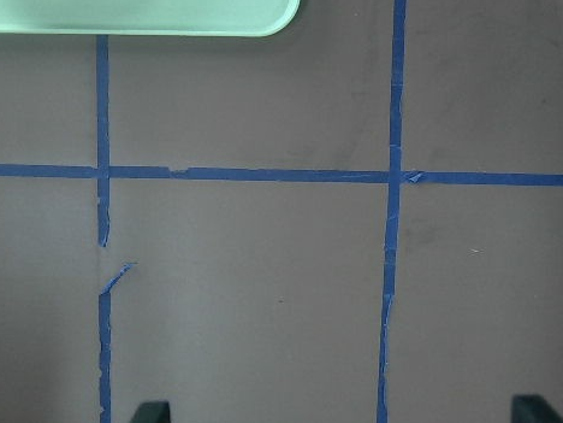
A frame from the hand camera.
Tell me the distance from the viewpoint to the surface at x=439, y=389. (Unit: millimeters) 488
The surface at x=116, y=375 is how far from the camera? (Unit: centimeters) 48.7
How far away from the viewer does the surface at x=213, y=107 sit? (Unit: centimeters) 46.2
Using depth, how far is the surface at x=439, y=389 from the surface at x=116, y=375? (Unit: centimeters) 28.2
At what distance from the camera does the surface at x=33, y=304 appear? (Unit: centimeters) 48.1
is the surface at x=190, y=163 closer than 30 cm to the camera no
